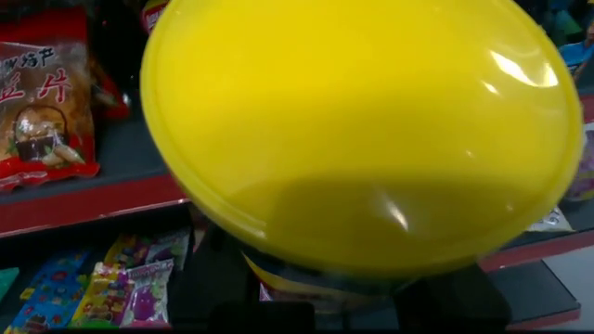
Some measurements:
In this picture, how far from the camera is the point at column 149, row 191?
(A) 17 centimetres
(B) 82 centimetres
(C) 38 centimetres
=> C
What's nearer the camera in this picture, the point at column 82, row 62 or the point at column 86, row 258?
(A) the point at column 82, row 62
(B) the point at column 86, row 258
=> A
how far is it the point at column 551, row 316 to the point at column 86, row 258
(A) 238 centimetres
(B) 48 centimetres
(C) 139 centimetres
(D) 82 centimetres
=> C
Report the depth value at the point at column 551, row 316.
(A) 97 centimetres
(B) 192 centimetres
(C) 379 centimetres
=> A
Tell me the distance from the camera to the point at column 86, row 24.
(A) 29 centimetres
(B) 74 centimetres
(C) 46 centimetres
(D) 120 centimetres
=> C
i need the depth for the point at column 38, row 57
(A) 42 centimetres
(B) 22 centimetres
=> A
What is the depth value of the point at column 151, row 301?
(A) 95 centimetres
(B) 66 centimetres
=> B
